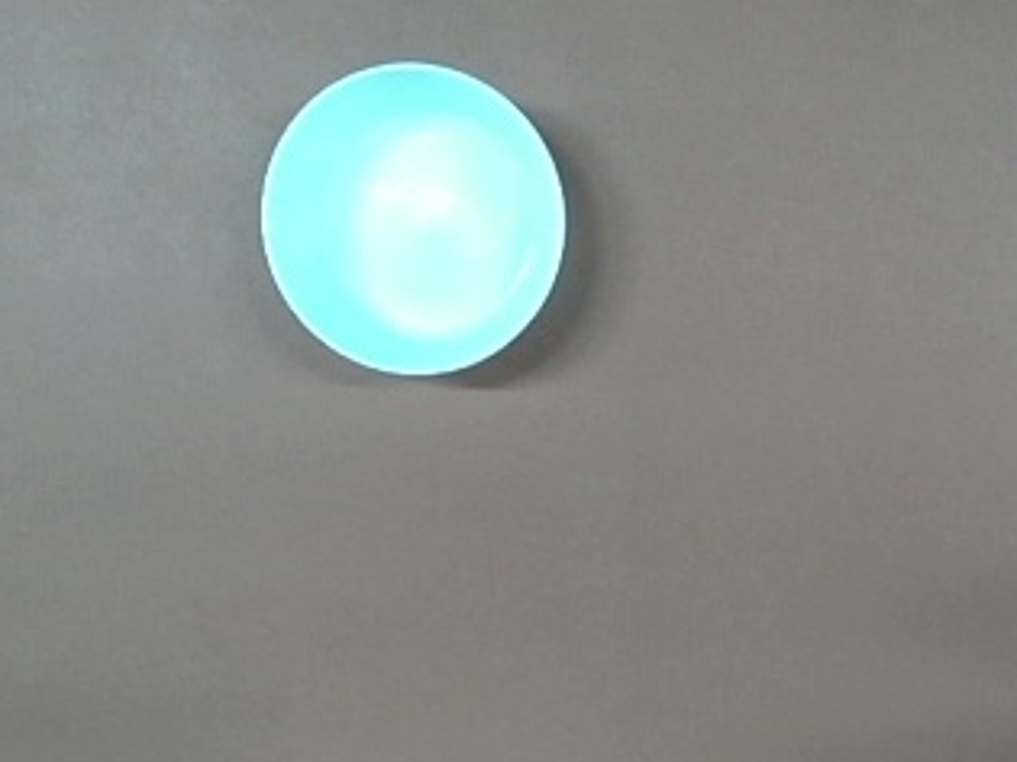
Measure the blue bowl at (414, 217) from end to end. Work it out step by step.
Actual size: about 12.3 cm
Edges: (413, 66), (413, 376)
Apparent size = 376 - 66 = 310 px
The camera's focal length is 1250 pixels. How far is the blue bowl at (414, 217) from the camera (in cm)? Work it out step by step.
Distance = focal length * actual size / apparent size = 1250 * 12.3 / 310 = 49.6 cm
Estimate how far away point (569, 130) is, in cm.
52.8
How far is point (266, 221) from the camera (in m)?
0.500
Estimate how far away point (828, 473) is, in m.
0.548
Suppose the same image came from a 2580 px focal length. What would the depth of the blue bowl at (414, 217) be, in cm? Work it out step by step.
Distance = focal length * actual size / apparent size = 2580 * 12.3 / 310 = 102.4 cm
